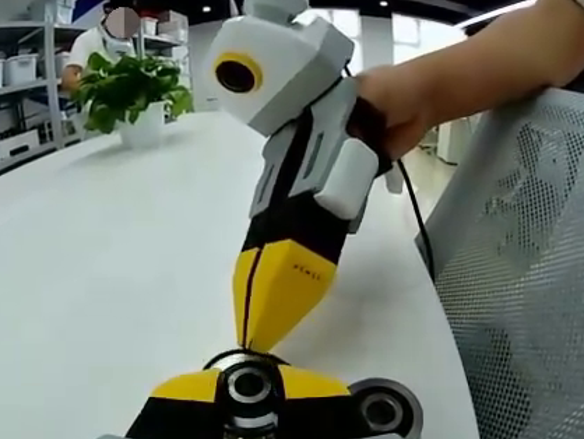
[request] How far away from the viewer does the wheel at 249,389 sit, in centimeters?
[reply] 11.2cm
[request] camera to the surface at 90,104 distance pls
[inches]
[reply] 24.6in
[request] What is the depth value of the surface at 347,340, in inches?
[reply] 6.4in
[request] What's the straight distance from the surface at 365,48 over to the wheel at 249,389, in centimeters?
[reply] 589.7cm
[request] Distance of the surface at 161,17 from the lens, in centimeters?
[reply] 341.9cm
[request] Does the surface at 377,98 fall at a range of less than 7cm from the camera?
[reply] no
